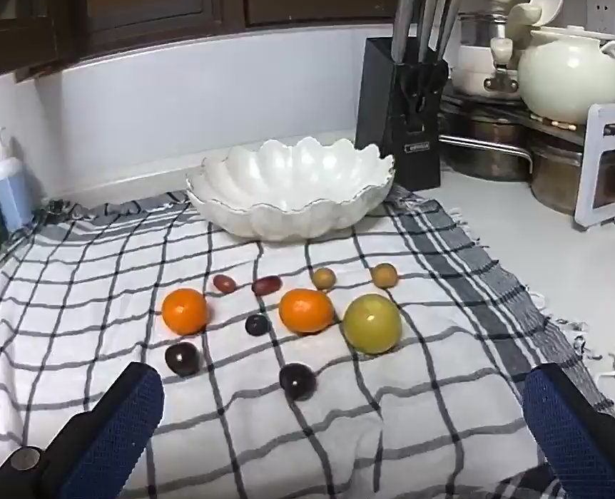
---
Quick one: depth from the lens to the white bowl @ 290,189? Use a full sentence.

The depth of the white bowl @ 290,189 is 26.7 inches.

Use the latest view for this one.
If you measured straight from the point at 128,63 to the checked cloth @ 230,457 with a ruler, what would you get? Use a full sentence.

The vector from the point at 128,63 to the checked cloth @ 230,457 has a length of 24.1 inches.

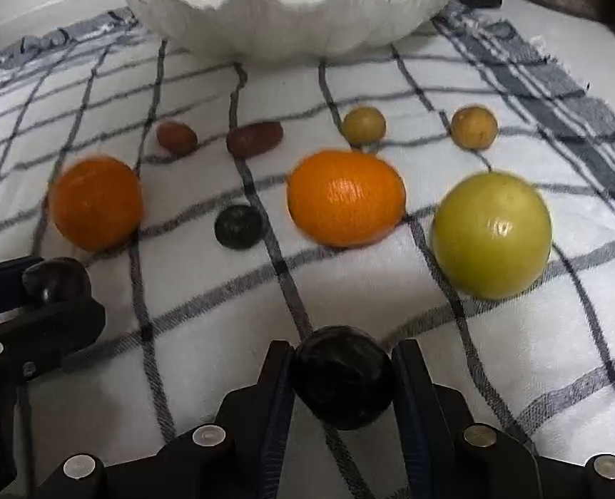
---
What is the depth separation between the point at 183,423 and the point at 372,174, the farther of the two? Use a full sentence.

Along the optical axis, the point at 372,174 lies beyond the point at 183,423 by 1.0 inches.

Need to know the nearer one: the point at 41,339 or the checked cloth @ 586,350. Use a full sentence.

Measured from the camera, the closer of the point at 41,339 and the checked cloth @ 586,350 is the point at 41,339.

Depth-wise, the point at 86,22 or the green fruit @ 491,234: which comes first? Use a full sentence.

For the point at 86,22 versus the green fruit @ 491,234, closer to the camera is the green fruit @ 491,234.

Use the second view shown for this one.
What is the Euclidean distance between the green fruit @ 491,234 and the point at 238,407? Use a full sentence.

A straight line from the green fruit @ 491,234 to the point at 238,407 would be 4.0 inches long.

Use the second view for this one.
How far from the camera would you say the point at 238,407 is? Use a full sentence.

The camera's distance to the point at 238,407 comes out to 3.6 inches.

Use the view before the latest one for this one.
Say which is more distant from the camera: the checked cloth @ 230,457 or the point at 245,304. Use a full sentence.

Measured from the camera, the farther of the checked cloth @ 230,457 and the point at 245,304 is the point at 245,304.

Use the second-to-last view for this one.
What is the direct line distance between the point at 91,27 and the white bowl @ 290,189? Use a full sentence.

The actual distance between the point at 91,27 and the white bowl @ 290,189 is close to 20.4 inches.

